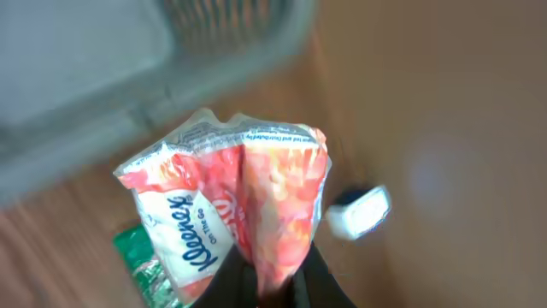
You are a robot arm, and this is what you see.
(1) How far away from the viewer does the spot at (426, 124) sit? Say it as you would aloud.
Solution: Five hundred twenty-seven millimetres
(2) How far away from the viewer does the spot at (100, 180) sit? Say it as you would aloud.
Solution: Three hundred ninety-nine millimetres
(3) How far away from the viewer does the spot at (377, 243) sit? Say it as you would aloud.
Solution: Seven hundred ninety-eight millimetres
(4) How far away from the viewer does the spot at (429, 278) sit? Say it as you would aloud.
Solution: Seven hundred sixty-five millimetres
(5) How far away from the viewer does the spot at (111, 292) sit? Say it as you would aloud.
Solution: Four hundred nineteen millimetres
